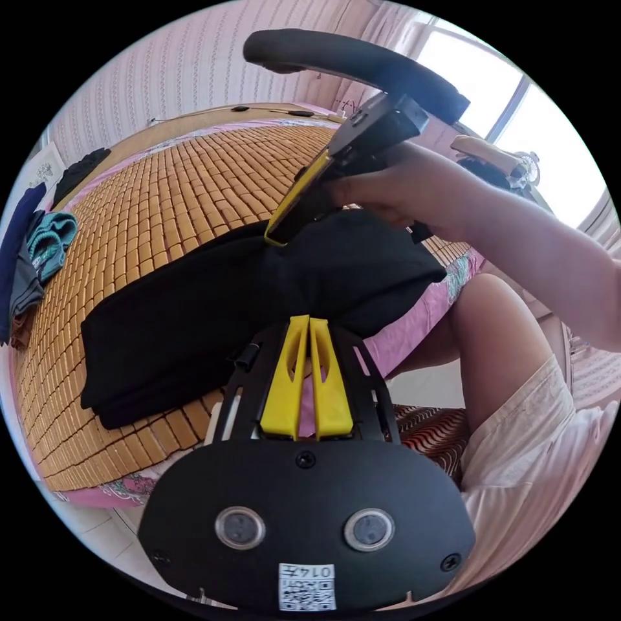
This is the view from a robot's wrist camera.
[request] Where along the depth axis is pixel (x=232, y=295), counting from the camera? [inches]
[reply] 9.7
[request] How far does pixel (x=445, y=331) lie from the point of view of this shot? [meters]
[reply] 0.529
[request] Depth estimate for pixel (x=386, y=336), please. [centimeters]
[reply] 31.1
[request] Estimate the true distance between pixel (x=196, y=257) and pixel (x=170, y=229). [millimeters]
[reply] 165
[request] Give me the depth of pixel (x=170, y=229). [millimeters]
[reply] 299
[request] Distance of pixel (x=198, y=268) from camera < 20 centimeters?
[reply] no
